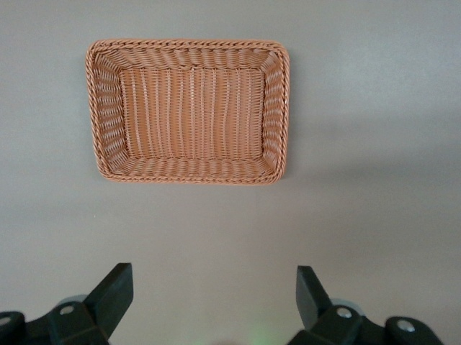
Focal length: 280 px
**Question:** How do I reposition the tool tip sideways and up or down so it's aimed at the brown basket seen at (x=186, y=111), in inches? No need to be exact.
**Answer:** Left by 3 inches, then up by 6 inches.

**Question:** How far forward, along the gripper's axis, is the brown basket from the tips of the jaws, in inches? No need to be exact.
**Answer:** 15 inches.

